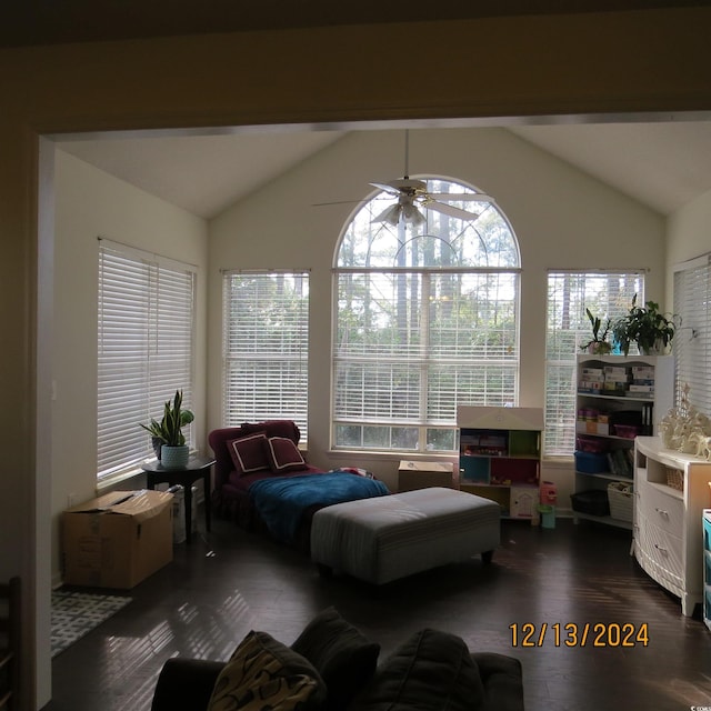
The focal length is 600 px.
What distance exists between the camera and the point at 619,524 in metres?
5.29

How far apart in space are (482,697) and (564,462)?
4710mm

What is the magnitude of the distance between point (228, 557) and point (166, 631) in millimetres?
1215

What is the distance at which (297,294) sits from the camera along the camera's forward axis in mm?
6363

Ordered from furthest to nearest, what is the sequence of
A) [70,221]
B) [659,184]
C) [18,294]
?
1. [659,184]
2. [70,221]
3. [18,294]

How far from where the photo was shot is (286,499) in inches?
192

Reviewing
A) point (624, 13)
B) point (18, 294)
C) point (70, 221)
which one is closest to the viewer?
point (624, 13)

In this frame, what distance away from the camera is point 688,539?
3.68 metres

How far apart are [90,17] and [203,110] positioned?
1.70ft

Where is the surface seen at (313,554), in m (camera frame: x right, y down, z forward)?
(-0.30, 1.42, 4.26)

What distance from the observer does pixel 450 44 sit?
2.17m

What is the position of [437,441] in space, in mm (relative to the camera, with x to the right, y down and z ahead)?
(858, 905, 6270)

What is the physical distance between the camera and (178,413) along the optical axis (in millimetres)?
4914

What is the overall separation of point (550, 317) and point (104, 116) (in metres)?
4.67

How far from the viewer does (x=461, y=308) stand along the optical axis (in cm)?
616

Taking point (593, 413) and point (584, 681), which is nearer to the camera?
point (584, 681)

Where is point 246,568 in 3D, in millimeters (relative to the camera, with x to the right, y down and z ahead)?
(-802, 1559, 4371)

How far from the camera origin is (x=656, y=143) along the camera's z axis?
4.48m

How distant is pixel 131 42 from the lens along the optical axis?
2381 mm

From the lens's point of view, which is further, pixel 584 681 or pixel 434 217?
pixel 434 217

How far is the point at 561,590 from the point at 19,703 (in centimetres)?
320

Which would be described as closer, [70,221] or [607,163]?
[70,221]

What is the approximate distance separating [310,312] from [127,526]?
9.80 ft
